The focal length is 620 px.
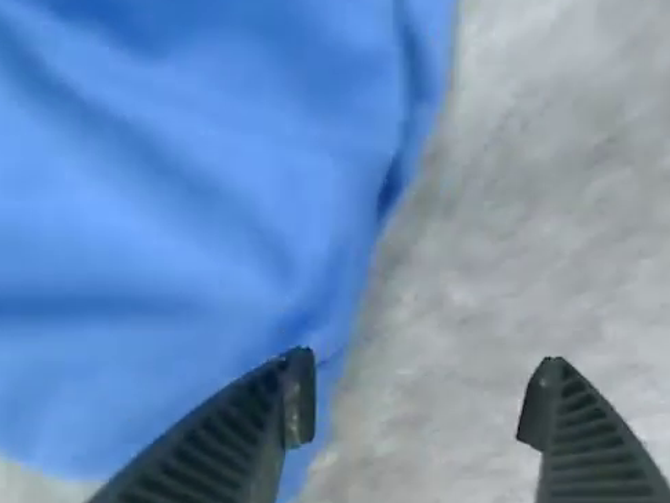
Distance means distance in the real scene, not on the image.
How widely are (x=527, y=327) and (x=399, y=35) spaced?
8.9 centimetres

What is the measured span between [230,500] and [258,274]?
0.275 feet

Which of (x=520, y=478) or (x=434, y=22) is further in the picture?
(x=520, y=478)

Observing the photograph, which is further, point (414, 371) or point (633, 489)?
point (414, 371)

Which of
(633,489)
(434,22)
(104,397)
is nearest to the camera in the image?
(633,489)

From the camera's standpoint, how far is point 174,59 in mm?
154

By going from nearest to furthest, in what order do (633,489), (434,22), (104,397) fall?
(633,489), (434,22), (104,397)

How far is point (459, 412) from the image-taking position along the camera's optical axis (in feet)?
0.607

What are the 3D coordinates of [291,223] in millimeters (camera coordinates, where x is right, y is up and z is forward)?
(-11, 7, 166)

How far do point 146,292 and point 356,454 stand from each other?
0.257 feet

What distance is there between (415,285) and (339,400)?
0.041 metres

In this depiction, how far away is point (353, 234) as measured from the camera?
0.167 m

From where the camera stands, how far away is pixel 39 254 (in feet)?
0.540

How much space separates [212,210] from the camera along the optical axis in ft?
0.538

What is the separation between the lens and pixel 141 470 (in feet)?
0.301

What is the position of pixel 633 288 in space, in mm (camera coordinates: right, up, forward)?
(87, -11, 177)

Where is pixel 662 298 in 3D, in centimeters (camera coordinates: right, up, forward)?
(9.6, -1.4, 17.8)

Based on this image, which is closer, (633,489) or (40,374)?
(633,489)

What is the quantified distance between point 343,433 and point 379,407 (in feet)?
0.045

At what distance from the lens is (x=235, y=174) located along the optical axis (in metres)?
0.162

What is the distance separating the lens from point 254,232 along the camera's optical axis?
16.6 centimetres

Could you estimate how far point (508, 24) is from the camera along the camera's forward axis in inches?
6.13
